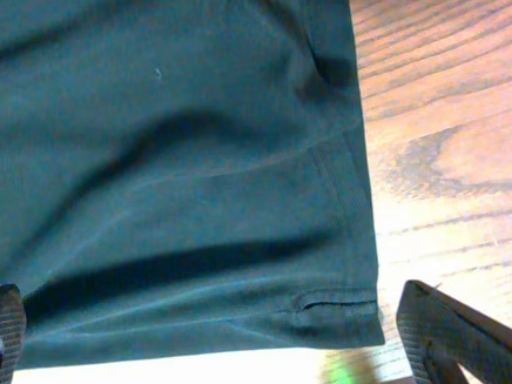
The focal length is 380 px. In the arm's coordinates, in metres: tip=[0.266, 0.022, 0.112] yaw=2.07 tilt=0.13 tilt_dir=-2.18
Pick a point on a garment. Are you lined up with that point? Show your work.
Garment: at (100, 145)
Where the gripper would land: (221, 168)
Error right in the image ~ -0.068 m
Error up in the image ~ 0.012 m
Image right, in the arm's axes = (cos(yaw), sin(yaw)) = (cos(2.07), sin(2.07)) = (-0.479, 0.878)
Image up, in the arm's axes = (-sin(yaw), cos(yaw)) = (-0.878, -0.479)
Move = error right * image right + error up * image up = -0.068 * (-0.479, 0.878) + 0.012 * (-0.878, -0.479) = (0.022, -0.065) m
Goal = tip + move = (0.266, 0.022) + (0.022, -0.065) = (0.288, -0.043) m
Length of the move = sqrt(0.022**2 + (-0.065)**2) = 0.069 m
Lined up (within 0.02 m)? 0.069 >= 0.02, so no
